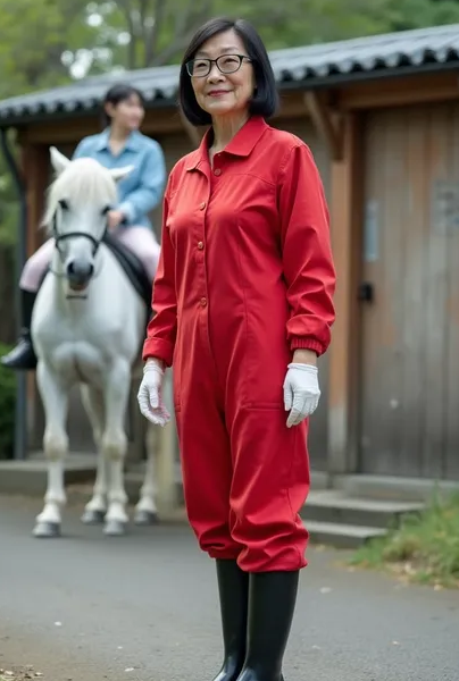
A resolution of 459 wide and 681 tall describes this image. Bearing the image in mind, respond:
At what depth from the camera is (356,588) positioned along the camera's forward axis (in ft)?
25.6

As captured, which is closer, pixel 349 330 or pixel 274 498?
pixel 274 498

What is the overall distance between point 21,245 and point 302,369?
9081 millimetres

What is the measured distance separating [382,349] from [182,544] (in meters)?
2.25

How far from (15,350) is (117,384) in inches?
42.9

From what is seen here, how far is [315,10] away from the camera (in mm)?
19810

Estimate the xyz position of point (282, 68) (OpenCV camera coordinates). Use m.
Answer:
(0.39, -2.03, 10.53)

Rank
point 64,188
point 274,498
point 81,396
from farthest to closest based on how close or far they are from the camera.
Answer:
point 81,396 → point 64,188 → point 274,498

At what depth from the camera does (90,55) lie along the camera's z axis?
21.6 meters

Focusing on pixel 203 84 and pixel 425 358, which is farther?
pixel 425 358

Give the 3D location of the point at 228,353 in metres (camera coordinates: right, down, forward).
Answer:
(0.00, 0.04, 4.74)

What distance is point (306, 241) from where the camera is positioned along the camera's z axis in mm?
4683

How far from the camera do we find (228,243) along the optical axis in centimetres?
472

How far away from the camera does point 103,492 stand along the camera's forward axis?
10603mm

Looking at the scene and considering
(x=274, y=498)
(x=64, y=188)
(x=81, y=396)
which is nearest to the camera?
(x=274, y=498)

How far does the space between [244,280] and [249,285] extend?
0.8 inches

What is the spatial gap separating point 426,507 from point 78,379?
2.67 metres

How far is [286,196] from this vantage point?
4.72m

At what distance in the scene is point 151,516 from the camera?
34.9 feet

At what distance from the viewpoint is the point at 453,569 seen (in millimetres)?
7957

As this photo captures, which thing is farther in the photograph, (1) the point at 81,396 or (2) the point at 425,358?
(1) the point at 81,396

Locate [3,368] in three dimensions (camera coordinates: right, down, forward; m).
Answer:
(-2.21, 0.27, 13.85)

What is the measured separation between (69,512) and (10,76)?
9504mm
